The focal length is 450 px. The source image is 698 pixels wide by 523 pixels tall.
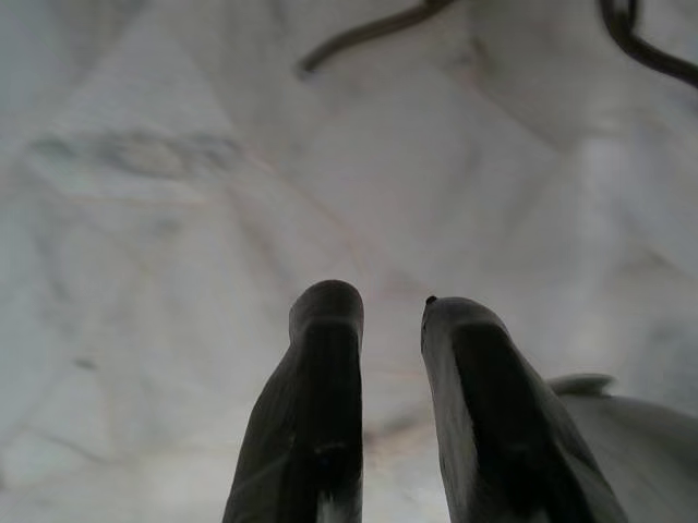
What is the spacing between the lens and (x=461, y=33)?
767 millimetres

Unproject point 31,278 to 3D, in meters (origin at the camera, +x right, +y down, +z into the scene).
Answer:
(-0.557, 0.031, 0.758)

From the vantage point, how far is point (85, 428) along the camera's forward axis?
728 mm

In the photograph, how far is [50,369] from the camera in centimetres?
74.1

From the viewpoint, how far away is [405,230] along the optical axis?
0.70m

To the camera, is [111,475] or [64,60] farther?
[64,60]

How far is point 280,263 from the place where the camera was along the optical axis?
695 mm

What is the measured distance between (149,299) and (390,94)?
533 mm

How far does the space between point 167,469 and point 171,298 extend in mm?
273

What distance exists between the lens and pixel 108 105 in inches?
30.82

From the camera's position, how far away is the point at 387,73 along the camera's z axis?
75.6cm

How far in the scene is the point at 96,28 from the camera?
0.81 meters

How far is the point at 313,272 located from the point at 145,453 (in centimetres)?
40.3

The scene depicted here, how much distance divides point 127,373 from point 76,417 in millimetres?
117

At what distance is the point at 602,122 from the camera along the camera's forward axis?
0.74 m

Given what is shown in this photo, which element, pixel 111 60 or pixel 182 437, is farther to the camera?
pixel 111 60

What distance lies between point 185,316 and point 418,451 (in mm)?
417

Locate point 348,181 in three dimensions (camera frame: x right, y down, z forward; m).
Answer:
(-0.006, -0.131, 0.725)

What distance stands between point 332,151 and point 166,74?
1.101 feet

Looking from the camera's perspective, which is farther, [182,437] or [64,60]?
[64,60]

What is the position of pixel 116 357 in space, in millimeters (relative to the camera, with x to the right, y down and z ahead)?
(-393, 162, 729)
